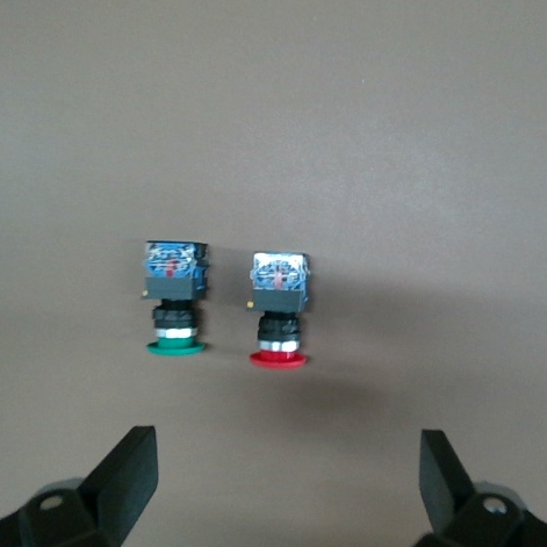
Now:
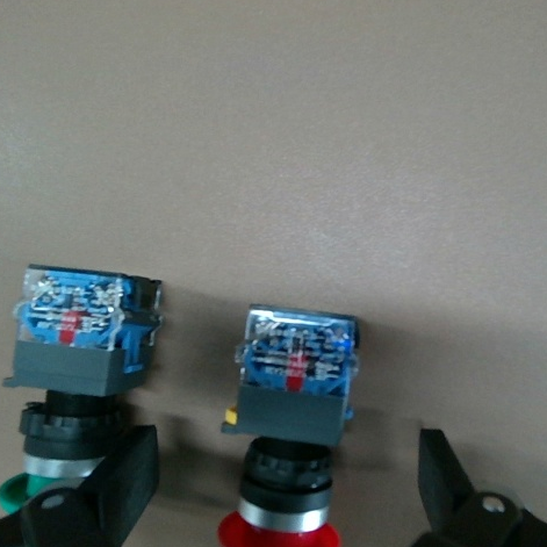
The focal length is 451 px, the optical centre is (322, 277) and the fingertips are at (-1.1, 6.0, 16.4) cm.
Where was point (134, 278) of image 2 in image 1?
[196, 243]
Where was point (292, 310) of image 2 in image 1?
[274, 252]
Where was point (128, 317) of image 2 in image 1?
[197, 262]
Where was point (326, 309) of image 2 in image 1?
[292, 251]
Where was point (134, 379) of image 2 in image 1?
[200, 293]
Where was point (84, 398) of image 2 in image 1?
[180, 302]
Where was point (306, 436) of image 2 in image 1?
[284, 309]
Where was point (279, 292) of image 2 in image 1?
[268, 245]
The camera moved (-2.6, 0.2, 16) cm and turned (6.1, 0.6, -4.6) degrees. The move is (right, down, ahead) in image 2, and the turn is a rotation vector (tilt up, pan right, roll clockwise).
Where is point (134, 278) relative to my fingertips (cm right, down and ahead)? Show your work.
Match in image 1: (196, 243)
Lens distortion: small
Corrected for the turn = (196, 243) rotated by (-6.1, -0.6, 4.6) degrees = (193, 281)
Shift in x = 193 − 134 = 59 px
Pixels from centre = 193 − 322 = -129 px
Depth = (focal length × move right − pixels from centre × move ahead) / shift = (451 × (-2.6) − (-129) × 16) / 59 = (-1172.6 − (-2064)) / 59 = 891.4 / 59 = 15.1 cm
Right of the camera = (x − centre x) × depth / focal length = (134 − 322) × 15.1 / 451 = -6.3 cm
Down from the camera = (y − centre y) × depth / focal length = (278 − 277) × 15.1 / 451 = 0.0 cm
Offset = (right, down, depth) − fingertips = (-6.3, 0.0, 15.1) − (-1.1, 6.0, 16.4) = (-5.2, -6.0, -1.3) cm
Would closing now pinch that exact spot? no
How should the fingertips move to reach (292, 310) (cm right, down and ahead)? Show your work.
Match in image 1: (274, 252)
Lens distortion: small, but the point shifts too little to triangulate reliably
Estimated depth ≈ 15.3 cm
Right of the camera = (x − centre x) × depth / focal length = (292 − 322) × 15.3 / 451 = -1.0 cm
Down from the camera = (y − centre y) × depth / focal length = (310 − 277) × 15.3 / 451 = 1.1 cm
Offset = (right, down, depth) − fingertips = (-1.0, 1.1, 15.3) − (-1.1, 6.0, 16.4) = (0.1, -4.9, -1.1) cm
Would closing now pinch that exact spot? no
